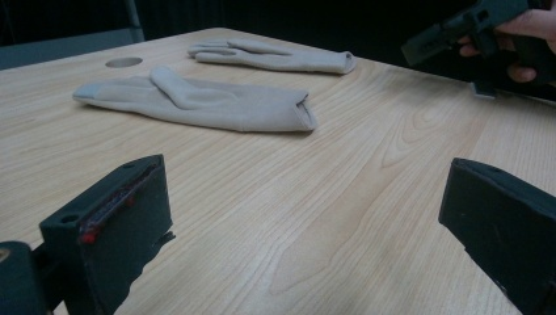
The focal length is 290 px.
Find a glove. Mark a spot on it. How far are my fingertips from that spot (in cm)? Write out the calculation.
Where the fingertips would meet: pixel (302, 176), depth ≈ 11.4 cm
Glove: pixel (236, 108), depth ≈ 26.7 cm
Forward = object depth − fingertip depth = 26.7 − 11.4 = 15.3 cm
Right of the fingertips ≈ -4.8 cm
Down from the fingertips ≈ -5.4 cm
Distance = √(forward² + right² + down²) = √(15.3² + (-4.8)² + (-5.4)²) = 16.9 cm
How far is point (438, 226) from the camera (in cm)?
17.0
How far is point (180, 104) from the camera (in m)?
0.27
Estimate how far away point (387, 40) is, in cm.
45.7
